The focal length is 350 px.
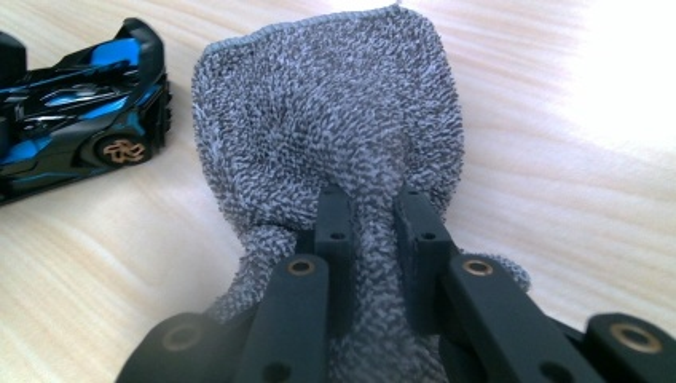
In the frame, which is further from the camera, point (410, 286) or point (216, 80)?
point (216, 80)

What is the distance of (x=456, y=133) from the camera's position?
0.389ft

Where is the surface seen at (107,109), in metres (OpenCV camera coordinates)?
(-0.103, -0.037, 0.155)

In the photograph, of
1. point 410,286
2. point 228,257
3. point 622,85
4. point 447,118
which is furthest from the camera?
point 622,85

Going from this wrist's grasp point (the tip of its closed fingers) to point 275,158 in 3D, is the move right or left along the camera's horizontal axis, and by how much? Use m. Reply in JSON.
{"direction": "left", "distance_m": 0.029}

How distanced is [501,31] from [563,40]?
3.2 cm

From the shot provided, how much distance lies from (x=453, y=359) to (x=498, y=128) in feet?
0.404

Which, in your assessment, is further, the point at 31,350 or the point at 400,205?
the point at 31,350

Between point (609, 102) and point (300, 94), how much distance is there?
147 millimetres

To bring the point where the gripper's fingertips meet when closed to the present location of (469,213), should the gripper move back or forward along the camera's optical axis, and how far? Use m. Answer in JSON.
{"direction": "forward", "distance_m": 0.029}

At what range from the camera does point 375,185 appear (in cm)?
9.7

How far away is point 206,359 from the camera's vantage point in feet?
0.170

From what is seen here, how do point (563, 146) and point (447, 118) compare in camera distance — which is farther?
point (563, 146)

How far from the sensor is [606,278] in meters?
0.125

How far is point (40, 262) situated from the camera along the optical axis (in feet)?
0.500

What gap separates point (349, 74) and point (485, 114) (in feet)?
0.261

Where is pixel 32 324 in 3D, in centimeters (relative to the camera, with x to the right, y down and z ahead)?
(-12.3, 5.4, 13.9)

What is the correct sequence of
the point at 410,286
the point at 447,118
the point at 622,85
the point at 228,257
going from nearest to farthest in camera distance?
the point at 410,286
the point at 447,118
the point at 228,257
the point at 622,85

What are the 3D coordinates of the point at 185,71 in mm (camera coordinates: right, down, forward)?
(-89, -70, 202)

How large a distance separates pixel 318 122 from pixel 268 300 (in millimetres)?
60

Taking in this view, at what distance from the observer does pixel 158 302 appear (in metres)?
0.138

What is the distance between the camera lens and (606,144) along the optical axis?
150 mm

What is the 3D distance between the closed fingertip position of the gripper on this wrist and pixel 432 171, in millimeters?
26

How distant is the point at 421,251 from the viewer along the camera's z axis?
0.248ft

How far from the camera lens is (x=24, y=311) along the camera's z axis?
0.467 ft

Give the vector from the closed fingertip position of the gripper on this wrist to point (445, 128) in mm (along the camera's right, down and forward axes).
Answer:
(28, -28, 6)

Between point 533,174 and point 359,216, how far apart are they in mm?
94
